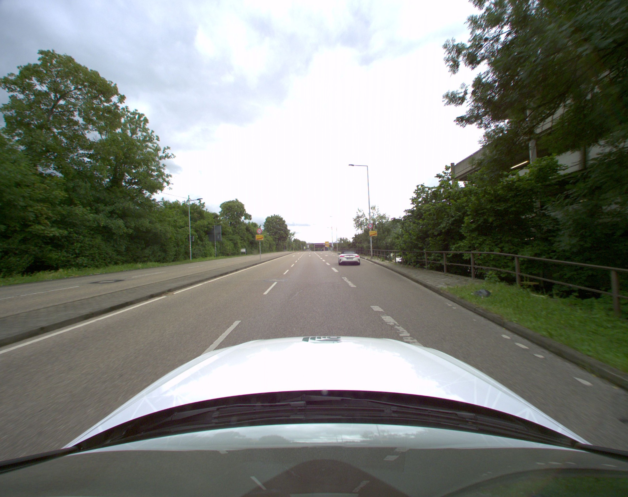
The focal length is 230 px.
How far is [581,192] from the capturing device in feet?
19.9

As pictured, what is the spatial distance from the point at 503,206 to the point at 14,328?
46.0 feet

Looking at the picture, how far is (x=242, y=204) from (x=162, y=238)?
1363 inches

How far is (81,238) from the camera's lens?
15146mm

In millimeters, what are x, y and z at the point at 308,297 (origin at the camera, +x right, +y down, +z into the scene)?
(-297, 1534, 7234)

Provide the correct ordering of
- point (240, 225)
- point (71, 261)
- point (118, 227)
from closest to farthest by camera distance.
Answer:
point (71, 261), point (118, 227), point (240, 225)

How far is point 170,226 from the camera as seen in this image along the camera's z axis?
85.6ft

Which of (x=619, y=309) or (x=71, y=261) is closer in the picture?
(x=619, y=309)

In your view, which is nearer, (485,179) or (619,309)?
(619,309)

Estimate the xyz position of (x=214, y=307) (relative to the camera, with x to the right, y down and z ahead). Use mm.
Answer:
(-2687, 1548, 6086)

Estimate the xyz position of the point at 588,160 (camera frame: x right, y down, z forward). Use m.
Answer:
(7.12, -2.24, 6.18)

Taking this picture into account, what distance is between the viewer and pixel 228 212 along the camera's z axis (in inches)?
2160

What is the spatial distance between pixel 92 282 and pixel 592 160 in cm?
1910

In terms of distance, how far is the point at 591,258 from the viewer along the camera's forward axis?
22.4 feet

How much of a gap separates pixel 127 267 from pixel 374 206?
108ft

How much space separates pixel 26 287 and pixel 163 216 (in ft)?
60.9

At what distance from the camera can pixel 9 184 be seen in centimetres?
1098

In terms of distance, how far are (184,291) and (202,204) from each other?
31.9 m

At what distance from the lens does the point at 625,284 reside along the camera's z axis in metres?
6.54

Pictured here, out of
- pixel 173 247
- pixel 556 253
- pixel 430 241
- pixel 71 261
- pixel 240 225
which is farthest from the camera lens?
pixel 240 225

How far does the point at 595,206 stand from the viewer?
594 cm

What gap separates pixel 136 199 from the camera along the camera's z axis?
1923 cm

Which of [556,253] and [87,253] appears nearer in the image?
[556,253]
